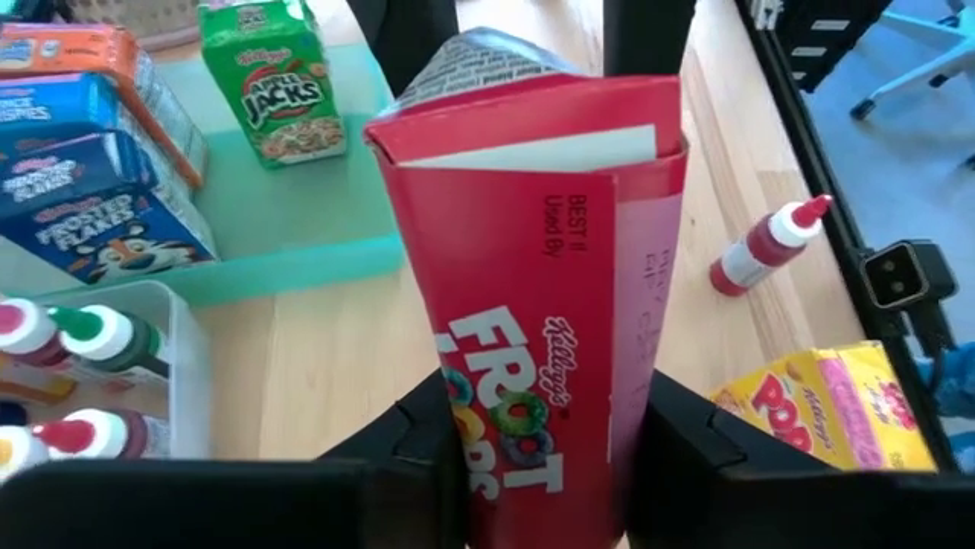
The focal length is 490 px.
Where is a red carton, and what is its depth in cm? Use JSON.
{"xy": [533, 153], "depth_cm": 5.8}
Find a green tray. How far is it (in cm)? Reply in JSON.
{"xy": [299, 218], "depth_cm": 40.4}
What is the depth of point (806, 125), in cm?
49.1
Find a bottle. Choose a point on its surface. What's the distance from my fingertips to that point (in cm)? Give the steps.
Where the fingertips would meet: at (538, 365), depth: about 11.0 cm
Bottle: at (780, 235), depth: about 32.9 cm
Ahead = object depth - fingertip depth = 32.9 - 11.0 = 21.9 cm
Right of the fingertips: about 18.3 cm
Down from the fingertips: about -4.9 cm
Straight-line distance = sqrt(ahead^2 + right^2 + down^2) = sqrt(21.9^2 + 18.3^2 + (-4.9)^2) = 29.0 cm
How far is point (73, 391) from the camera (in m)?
0.327
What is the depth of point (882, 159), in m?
1.577
